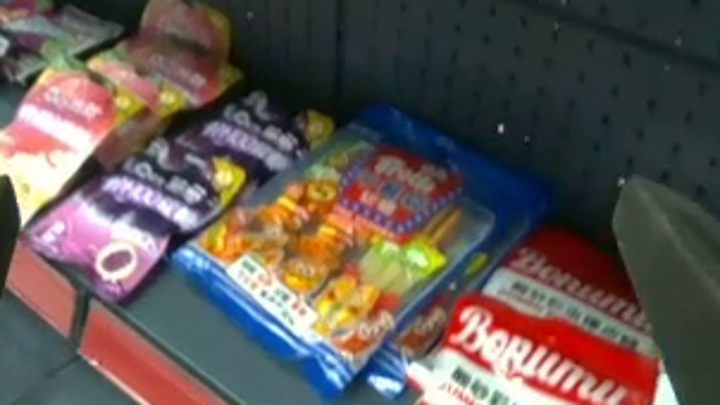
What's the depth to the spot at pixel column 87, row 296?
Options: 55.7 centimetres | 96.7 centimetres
55.7 centimetres

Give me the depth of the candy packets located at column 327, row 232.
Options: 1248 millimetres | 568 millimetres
568 millimetres

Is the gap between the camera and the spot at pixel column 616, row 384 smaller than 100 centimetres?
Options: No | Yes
Yes

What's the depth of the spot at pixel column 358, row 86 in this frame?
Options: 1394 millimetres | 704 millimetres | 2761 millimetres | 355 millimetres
704 millimetres

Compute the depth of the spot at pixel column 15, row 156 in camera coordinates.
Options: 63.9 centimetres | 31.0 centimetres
63.9 centimetres

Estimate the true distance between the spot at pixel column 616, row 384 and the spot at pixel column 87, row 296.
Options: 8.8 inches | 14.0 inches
14.0 inches

